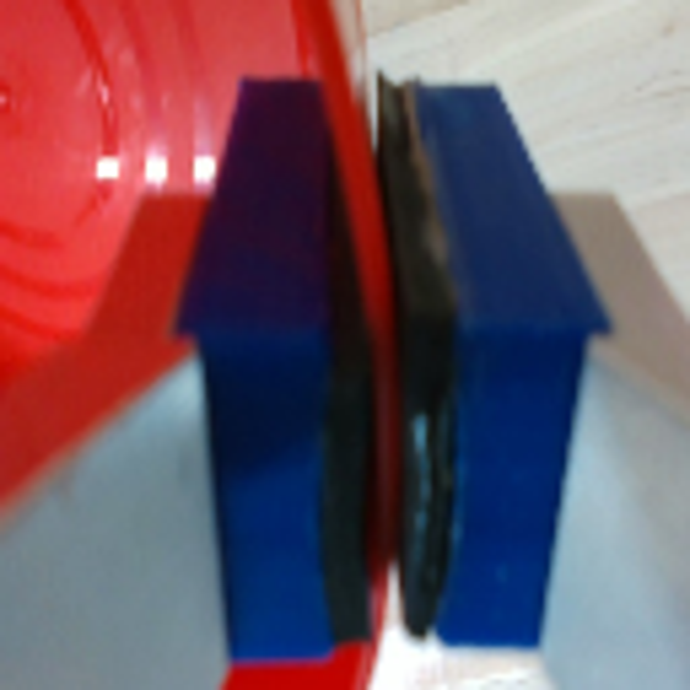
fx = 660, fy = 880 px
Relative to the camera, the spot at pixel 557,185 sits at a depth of 363 mm.
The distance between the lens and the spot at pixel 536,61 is 332 mm.
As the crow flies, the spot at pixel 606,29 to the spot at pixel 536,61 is 34 mm.
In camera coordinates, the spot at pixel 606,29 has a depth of 326 mm.
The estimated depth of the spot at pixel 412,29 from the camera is 322 mm.
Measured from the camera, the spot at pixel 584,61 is 333 mm away.
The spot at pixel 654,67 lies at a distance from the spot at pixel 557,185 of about 62 mm.
